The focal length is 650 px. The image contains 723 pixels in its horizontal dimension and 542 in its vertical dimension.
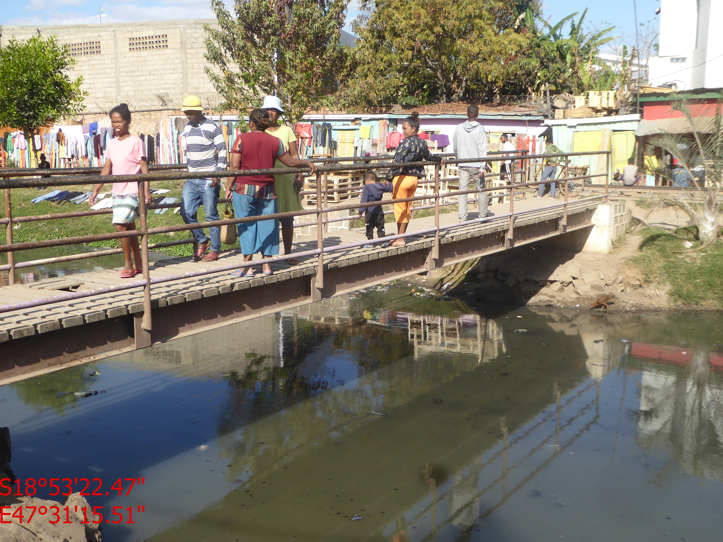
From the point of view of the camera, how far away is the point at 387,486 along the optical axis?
248 inches

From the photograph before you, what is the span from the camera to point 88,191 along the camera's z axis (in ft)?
71.0

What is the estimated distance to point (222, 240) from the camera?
6848mm

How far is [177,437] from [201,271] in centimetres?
262

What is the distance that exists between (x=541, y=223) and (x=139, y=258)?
7.06 meters

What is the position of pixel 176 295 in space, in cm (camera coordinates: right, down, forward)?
(-151, 20, 531)

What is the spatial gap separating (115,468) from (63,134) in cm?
2325

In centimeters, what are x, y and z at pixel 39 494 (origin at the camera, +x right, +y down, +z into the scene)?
(-291, 202, 585)

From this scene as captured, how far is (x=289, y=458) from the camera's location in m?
6.87

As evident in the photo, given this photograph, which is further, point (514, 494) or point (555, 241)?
point (555, 241)

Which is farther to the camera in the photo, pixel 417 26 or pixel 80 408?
pixel 417 26

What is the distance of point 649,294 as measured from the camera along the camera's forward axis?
1243 cm

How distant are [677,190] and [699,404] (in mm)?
9777

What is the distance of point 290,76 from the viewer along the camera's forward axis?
69.9 ft

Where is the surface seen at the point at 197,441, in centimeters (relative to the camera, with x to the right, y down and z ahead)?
(-179, 186, 709)

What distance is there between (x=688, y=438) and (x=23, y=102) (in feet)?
88.6

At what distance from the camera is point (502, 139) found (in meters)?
20.9

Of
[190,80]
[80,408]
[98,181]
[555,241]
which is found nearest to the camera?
[98,181]

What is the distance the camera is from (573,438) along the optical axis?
24.8 feet

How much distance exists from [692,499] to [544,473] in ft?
4.46

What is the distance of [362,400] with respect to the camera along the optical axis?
8444 millimetres

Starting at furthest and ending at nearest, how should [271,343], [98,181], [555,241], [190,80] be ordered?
[190,80] > [555,241] > [271,343] > [98,181]
